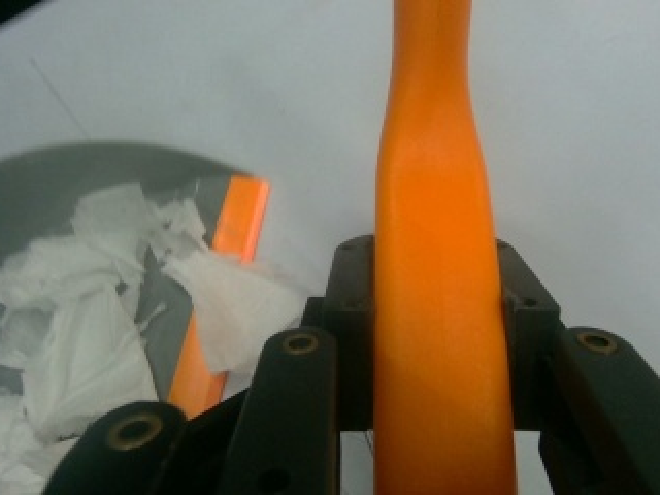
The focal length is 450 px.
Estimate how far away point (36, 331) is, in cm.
18.2
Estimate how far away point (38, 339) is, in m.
0.18
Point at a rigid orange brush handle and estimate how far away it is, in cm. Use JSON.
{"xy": [444, 407], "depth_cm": 7.2}
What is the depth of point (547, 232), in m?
0.17
